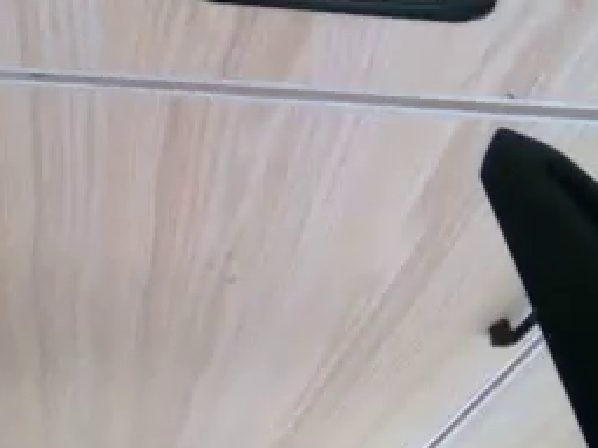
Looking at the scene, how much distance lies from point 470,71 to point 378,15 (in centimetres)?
8.5

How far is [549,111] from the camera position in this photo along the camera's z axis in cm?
45.9

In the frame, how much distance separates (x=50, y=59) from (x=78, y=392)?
458 millimetres

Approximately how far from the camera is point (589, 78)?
1.444 feet

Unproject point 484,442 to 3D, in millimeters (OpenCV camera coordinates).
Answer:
(193, 235, 896)

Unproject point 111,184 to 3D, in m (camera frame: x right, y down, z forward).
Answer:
(-0.114, -0.024, 0.455)

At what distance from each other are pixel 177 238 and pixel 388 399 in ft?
1.368

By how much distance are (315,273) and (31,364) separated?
0.897 feet

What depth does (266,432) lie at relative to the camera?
2.981 feet

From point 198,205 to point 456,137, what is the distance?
0.159m

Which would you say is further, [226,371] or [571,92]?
[226,371]

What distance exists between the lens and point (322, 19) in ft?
1.189

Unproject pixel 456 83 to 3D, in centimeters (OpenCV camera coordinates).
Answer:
(7.9, -7.4, 42.3)

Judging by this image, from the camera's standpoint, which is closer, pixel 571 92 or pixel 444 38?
pixel 444 38

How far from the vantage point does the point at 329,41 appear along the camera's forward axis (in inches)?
14.83

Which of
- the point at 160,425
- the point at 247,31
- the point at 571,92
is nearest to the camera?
the point at 247,31

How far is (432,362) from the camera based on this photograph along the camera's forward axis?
2.539 feet

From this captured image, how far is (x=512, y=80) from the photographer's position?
1.410 feet

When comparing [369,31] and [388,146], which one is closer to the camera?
[369,31]

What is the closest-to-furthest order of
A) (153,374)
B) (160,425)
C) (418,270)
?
1. (418,270)
2. (153,374)
3. (160,425)

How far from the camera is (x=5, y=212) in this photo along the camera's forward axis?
466mm

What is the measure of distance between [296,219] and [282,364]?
26.2 centimetres

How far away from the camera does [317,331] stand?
68.5 cm
